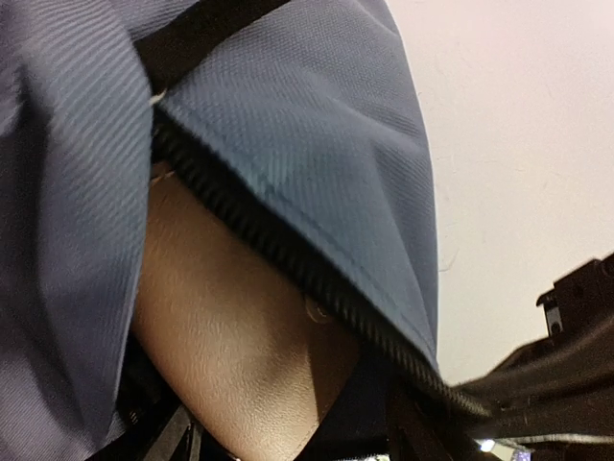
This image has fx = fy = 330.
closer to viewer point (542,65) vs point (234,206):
Point (234,206)
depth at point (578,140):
0.439 m
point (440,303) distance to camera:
0.635 m
